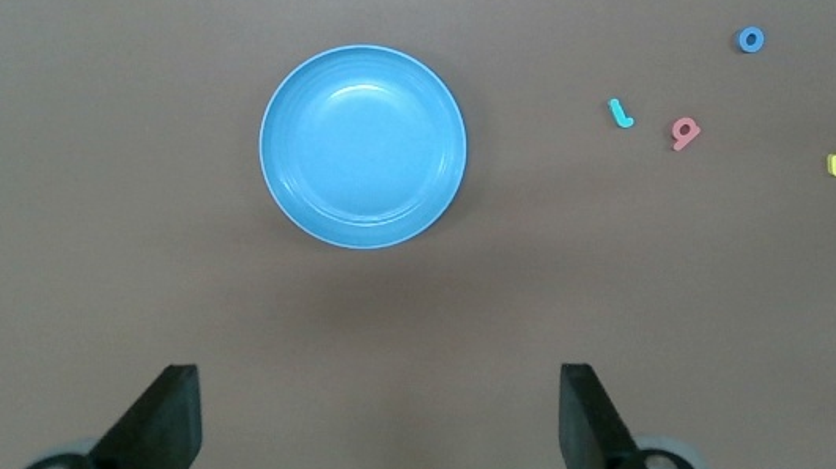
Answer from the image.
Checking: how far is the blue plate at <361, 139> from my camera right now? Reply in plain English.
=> Measured from the camera, the blue plate at <361, 139> is 59.9 centimeters away.
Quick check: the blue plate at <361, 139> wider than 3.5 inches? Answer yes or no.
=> Yes.
